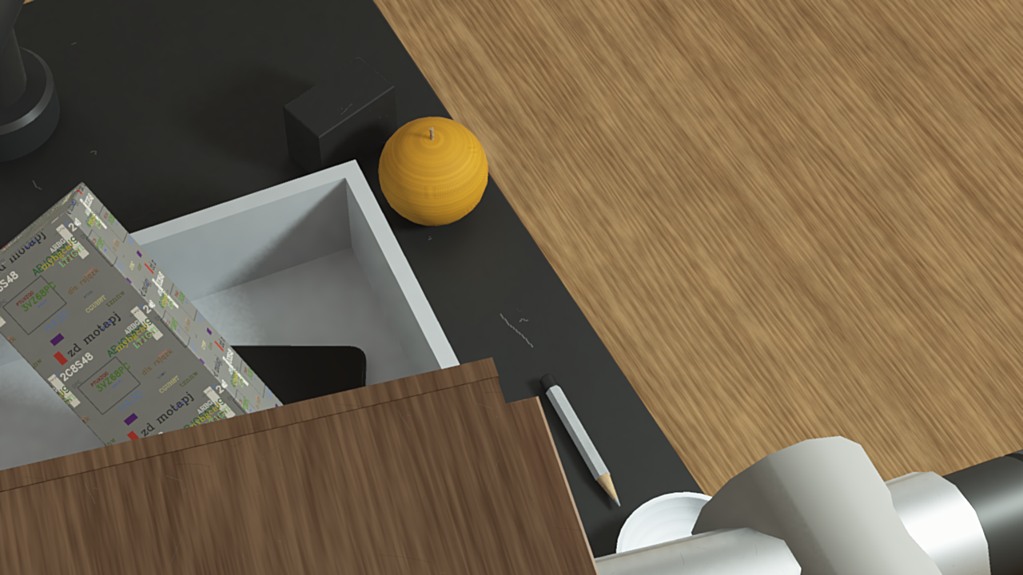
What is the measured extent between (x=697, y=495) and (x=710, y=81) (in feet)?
4.97

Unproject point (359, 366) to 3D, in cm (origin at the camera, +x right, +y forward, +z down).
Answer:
(-9.5, 139.9, 5.0)

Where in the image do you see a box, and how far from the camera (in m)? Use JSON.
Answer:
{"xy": [116, 329], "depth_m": 1.248}

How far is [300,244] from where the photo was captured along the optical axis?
4.728 ft

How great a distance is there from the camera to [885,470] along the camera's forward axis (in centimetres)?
245.3

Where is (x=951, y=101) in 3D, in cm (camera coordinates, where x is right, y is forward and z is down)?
(54.3, 276.8, -23.0)

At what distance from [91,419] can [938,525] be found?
0.48 metres

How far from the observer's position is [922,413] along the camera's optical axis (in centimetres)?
249.7

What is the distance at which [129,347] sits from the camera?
1.25m

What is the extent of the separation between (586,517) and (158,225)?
0.32m

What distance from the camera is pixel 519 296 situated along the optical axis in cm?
144.5

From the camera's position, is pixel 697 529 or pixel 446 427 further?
pixel 697 529

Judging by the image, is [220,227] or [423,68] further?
[423,68]

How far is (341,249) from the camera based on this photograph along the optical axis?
57.59 inches

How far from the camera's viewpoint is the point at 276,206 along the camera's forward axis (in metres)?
1.40

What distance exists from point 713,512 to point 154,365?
346mm

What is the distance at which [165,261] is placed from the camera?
1398 mm

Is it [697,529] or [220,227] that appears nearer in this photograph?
[697,529]
